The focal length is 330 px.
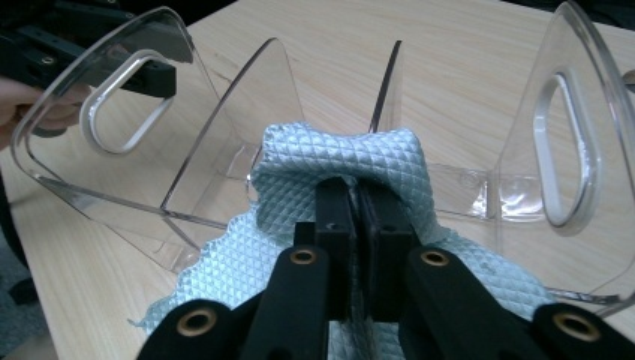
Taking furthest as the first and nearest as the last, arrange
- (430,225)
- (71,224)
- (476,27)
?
(476,27) → (71,224) → (430,225)

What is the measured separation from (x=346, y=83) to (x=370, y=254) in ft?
1.06

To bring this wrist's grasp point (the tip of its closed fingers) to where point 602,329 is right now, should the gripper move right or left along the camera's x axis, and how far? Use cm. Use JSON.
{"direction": "right", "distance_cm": 3.7}

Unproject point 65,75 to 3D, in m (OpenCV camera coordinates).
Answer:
(-0.147, -0.062, 0.189)

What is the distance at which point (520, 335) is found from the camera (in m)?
0.05

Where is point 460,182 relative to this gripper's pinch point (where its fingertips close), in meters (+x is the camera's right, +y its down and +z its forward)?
(0.111, -0.007, 0.157)

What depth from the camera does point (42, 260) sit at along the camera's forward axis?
0.922 feet

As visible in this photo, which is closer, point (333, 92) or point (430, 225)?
point (430, 225)

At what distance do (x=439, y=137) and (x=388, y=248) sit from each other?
0.841ft

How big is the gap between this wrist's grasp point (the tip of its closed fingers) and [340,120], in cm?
23.4

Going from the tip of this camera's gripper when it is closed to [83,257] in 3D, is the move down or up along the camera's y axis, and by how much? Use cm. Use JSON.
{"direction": "down", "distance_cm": 5.7}

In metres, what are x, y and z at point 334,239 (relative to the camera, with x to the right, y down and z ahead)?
(0.004, 0.013, 0.074)

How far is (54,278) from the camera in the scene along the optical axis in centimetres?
26.8

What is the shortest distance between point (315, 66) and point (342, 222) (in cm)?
35.9

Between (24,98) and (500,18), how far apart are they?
1.617ft

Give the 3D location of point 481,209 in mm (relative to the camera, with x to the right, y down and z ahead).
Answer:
(128, 22, 251)

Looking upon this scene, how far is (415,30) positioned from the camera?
0.42m

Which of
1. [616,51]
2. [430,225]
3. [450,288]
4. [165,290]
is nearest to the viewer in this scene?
[450,288]

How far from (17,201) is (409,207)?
40.6 cm

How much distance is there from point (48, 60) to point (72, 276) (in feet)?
0.57

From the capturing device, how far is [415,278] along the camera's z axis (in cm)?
6.4

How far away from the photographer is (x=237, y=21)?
0.51m

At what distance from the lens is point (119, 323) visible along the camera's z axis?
23.7cm

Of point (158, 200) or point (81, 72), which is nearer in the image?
point (81, 72)

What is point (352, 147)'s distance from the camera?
9.4 centimetres

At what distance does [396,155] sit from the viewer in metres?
0.09

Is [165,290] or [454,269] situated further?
[165,290]
